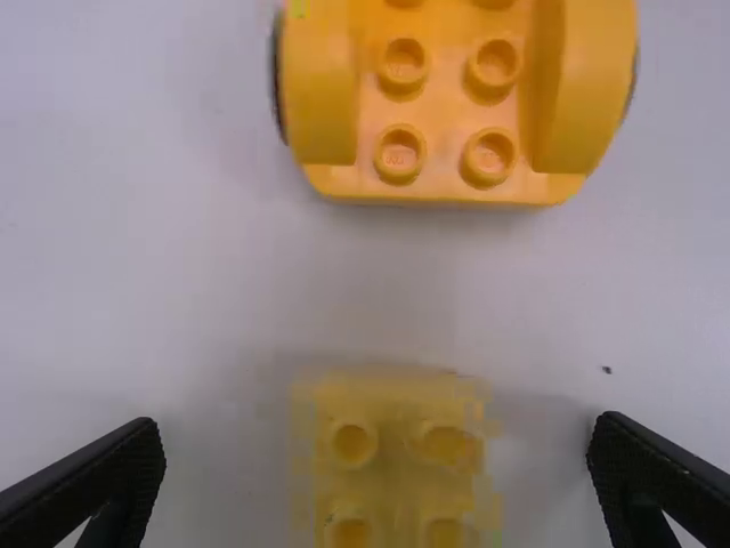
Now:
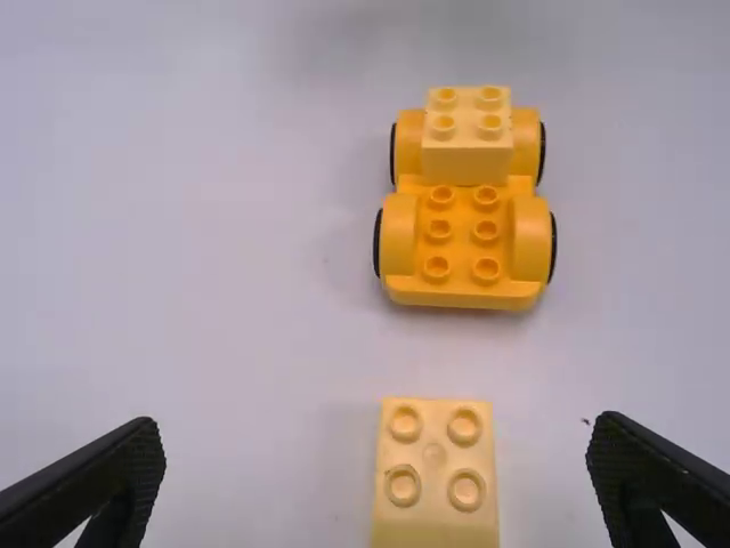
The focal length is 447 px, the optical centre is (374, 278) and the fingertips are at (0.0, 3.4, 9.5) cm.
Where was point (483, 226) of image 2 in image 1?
[489, 53]
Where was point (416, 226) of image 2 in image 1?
[357, 57]
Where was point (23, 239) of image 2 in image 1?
out of view
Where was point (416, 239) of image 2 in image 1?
[358, 84]
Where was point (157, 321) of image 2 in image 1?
out of view
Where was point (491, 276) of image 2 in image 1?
[497, 167]
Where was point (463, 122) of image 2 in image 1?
out of view
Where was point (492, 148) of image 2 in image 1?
out of view
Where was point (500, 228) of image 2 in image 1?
[523, 60]
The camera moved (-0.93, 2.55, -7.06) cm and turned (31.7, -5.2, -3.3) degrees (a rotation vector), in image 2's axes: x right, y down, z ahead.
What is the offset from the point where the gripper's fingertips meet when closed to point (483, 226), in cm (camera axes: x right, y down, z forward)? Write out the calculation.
Same point in image 1: (489, 53)
Lens distortion: small
With the camera's turn undone = (489, 53) rotated by (-31.7, 5.2, 3.3) degrees = (525, 322)
Parallax in y = 322 - 226 = 96 px
Pixels from centre = 322 - 278 = 44 px
Depth = (focal length × move down - pixels from centre × move ahead) / parallax = (447 × 2.55 - 44 × (-7.06)) / 96 = (1139.85 - (-310.64)) / 96 = 1450.49 / 96 = 15.1 cm
Right of the camera = (x - centre x) × depth / focal length = (483 - 374) × 15.1 / 447 = 3.7 cm
Down from the camera = (y - centre y) × depth / focal length = (226 - 278) × 15.1 / 447 = -1.8 cm
Offset = (right, down, depth) - fingertips = (3.7, -1.8, 15.1) - (0.0, 3.4, 9.5) = (3.7, -5.2, 5.6) cm
Would the fingertips close on that exact spot? no
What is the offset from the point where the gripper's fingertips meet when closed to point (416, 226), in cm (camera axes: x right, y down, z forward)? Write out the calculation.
Same point in image 1: (357, 57)
Lens distortion: small
With the camera's turn undone = (357, 57) rotated by (-31.7, 5.2, 3.3) degrees = (403, 321)
Parallax in y = 321 - 226 = 95 px
Pixels from centre = 321 - 278 = 43 px
Depth = (focal length × move down - pixels from centre × move ahead) / parallax = (447 × 2.55 - 43 × (-7.06)) / 95 = (1139.85 - (-303.58)) / 95 = 1443.43 / 95 = 15.2 cm
Right of the camera = (x - centre x) × depth / focal length = (416 - 374) × 15.2 / 447 = 1.4 cm
Down from the camera = (y - centre y) × depth / focal length = (226 - 278) × 15.2 / 447 = -1.8 cm
Offset = (right, down, depth) - fingertips = (1.4, -1.8, 15.2) - (0.0, 3.4, 9.5) = (1.4, -5.2, 5.7) cm
Would the fingertips close on that exact spot? no
